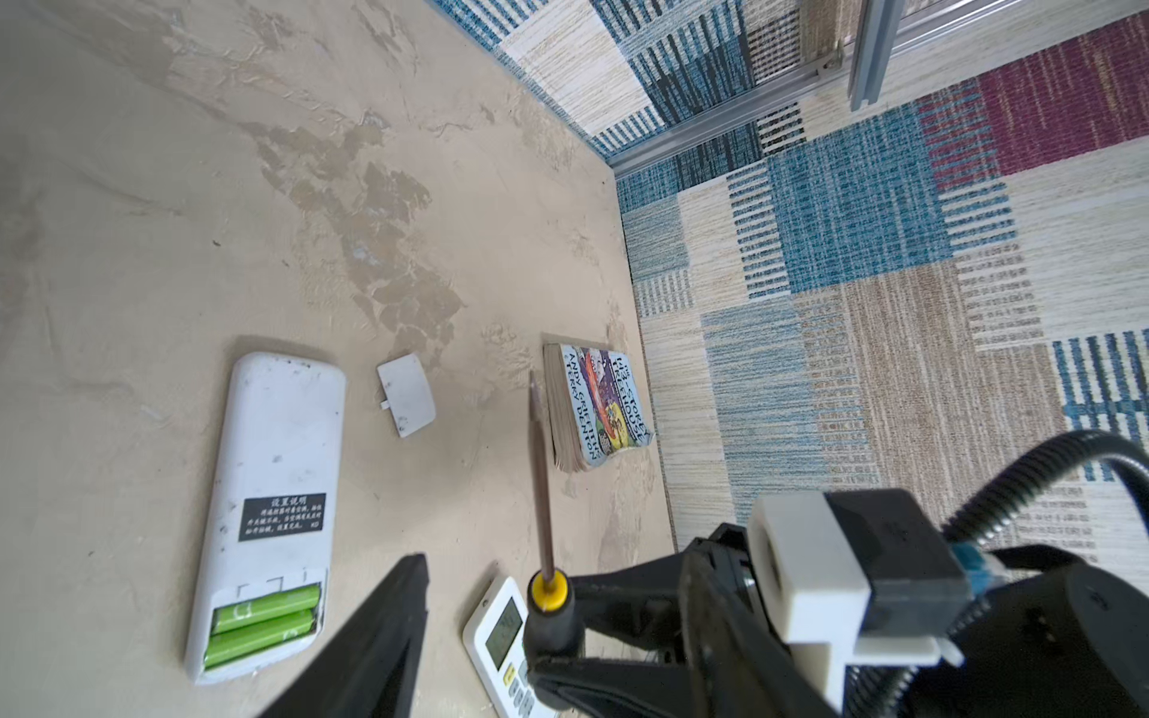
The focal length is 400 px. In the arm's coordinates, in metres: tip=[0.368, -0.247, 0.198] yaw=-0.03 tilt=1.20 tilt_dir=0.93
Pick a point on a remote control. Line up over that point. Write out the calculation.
Remote control: at (274, 497)
Going straight down, the gripper lands at: (236, 559)
Offset right in the image ≈ 0.009 m
Offset up in the image ≈ 0.024 m
Image right, in the arm's axes = (cos(yaw), sin(yaw)) = (cos(-0.03), sin(-0.03)) = (1.000, -0.030)
Image up, in the arm's axes = (-sin(yaw), cos(yaw)) = (0.030, 1.000)
Move = offset right * image right + offset up * image up = 0.009 * (1.000, -0.030) + 0.024 * (0.030, 1.000) = (0.010, 0.024) m
Goal = tip + move = (0.368, -0.247) + (0.010, 0.024) = (0.378, -0.223) m
Distance to move = sqrt(0.010^2 + 0.024^2) = 0.026 m
Lined up before the move (within 0.02 m)? 0.026 >= 0.02, so no
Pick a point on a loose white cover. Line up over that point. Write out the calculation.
Loose white cover: at (407, 395)
Going straight down, the gripper lands at: (236, 559)
Offset right in the image ≈ 0.082 m
Offset up in the image ≈ 0.092 m
Image right, in the arm's axes = (cos(yaw), sin(yaw)) = (cos(-0.03), sin(-0.03)) = (1.000, -0.030)
Image up, in the arm's axes = (-sin(yaw), cos(yaw)) = (0.030, 1.000)
Move = offset right * image right + offset up * image up = 0.082 * (1.000, -0.030) + 0.092 * (0.030, 1.000) = (0.085, 0.090) m
Goal = tip + move = (0.368, -0.247) + (0.085, 0.090) = (0.453, -0.157) m
Distance to move = sqrt(0.085^2 + 0.090^2) = 0.124 m
Lined up before the move (within 0.02 m)? 0.124 >= 0.02, so no
